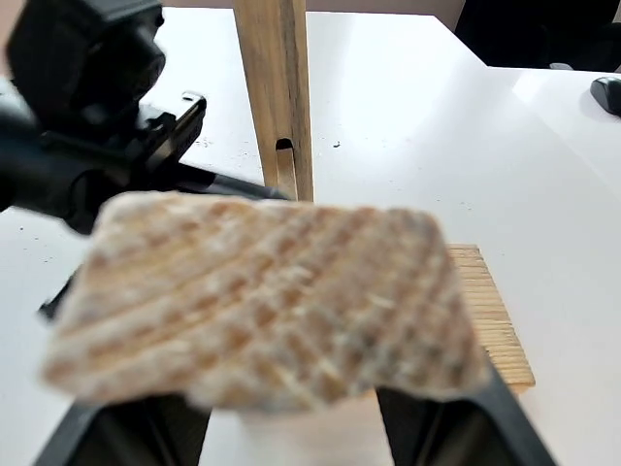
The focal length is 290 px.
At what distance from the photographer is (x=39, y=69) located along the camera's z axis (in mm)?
92

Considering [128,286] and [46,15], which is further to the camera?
[46,15]

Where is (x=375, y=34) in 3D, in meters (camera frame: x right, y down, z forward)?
(0.157, -0.457, 0.628)

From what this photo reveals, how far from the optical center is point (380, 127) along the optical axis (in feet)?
1.470

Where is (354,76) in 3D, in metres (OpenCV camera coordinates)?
(0.094, -0.309, 0.526)

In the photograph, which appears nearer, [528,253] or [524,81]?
[528,253]

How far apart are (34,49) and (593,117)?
29.62 inches

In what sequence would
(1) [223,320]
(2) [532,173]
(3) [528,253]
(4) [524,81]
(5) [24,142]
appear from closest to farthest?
(1) [223,320]
(5) [24,142]
(3) [528,253]
(2) [532,173]
(4) [524,81]

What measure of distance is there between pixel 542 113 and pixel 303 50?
1.926ft

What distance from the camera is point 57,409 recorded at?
0.219 metres

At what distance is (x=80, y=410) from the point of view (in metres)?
0.048

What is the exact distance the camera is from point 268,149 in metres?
0.147

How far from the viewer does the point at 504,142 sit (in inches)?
17.70

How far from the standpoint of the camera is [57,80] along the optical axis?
3.66 inches

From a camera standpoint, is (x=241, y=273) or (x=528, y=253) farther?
(x=528, y=253)

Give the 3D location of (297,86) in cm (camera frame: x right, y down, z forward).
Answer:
(-0.2, -7.1, 12.8)

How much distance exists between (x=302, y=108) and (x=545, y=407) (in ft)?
1.007

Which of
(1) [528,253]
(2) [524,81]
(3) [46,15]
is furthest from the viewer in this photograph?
(2) [524,81]

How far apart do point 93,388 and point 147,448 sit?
0.020m

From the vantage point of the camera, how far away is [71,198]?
117 millimetres

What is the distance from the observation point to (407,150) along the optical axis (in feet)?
1.381

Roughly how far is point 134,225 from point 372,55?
653mm

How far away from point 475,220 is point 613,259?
0.527 feet
